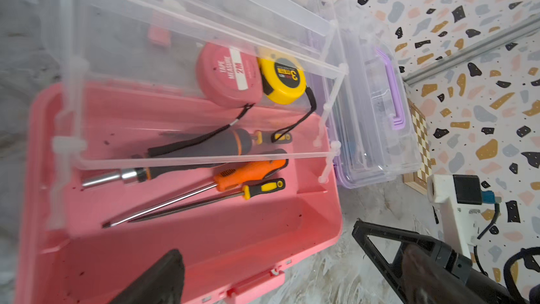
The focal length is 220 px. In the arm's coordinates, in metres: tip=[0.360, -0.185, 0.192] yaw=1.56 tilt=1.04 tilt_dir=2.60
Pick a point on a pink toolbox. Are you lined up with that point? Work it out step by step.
Pink toolbox: at (222, 252)
Where the gripper would land, going straight down: (179, 241)
Gap right in the image: about 0.047 m
Gap up in the image: about -0.012 m
Image right, in the arm's axes = (cos(yaw), sin(yaw)) = (cos(1.56), sin(1.56)) = (0.011, 1.000)
Image up, in the arm's axes = (-sin(yaw), cos(yaw)) = (-1.000, 0.011)
Move = gap right * image right + gap up * image up = 0.047 * (0.011, 1.000) + (-0.012) * (-1.000, 0.011) = (0.013, 0.047) m
New position = tip + move = (0.360, -0.185) + (0.013, 0.047) = (0.373, -0.138) m
Distance to move = sqrt(0.013^2 + 0.047^2) = 0.049 m
Lined up (within 0.02 m)? 0.049 >= 0.02, so no
